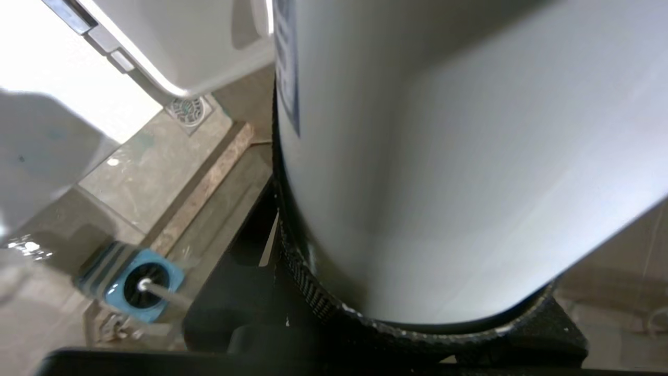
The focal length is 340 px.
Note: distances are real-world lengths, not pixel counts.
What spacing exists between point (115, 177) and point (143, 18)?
546 mm

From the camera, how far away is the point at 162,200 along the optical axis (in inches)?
30.58

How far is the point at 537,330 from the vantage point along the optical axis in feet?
0.237

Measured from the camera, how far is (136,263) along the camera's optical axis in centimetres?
56.9

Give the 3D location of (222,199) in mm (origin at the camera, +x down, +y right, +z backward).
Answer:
(31, -285, -859)

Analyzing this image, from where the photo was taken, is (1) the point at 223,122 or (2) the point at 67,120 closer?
(2) the point at 67,120

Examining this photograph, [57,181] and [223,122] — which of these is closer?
[57,181]

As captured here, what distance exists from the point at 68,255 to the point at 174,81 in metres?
0.535

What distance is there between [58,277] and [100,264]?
0.098 metres

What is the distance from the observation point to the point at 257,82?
770 millimetres

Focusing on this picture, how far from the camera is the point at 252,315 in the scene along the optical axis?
0.071 metres

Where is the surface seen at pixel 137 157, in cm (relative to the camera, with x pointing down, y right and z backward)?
(-6.6, -43.2, -73.4)

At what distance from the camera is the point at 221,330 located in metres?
0.069

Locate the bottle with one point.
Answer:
[443,157]

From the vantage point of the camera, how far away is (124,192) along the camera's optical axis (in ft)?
2.342

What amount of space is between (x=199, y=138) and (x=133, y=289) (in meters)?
0.411

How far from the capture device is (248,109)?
0.853 metres

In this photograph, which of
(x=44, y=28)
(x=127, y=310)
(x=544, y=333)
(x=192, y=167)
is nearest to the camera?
(x=544, y=333)
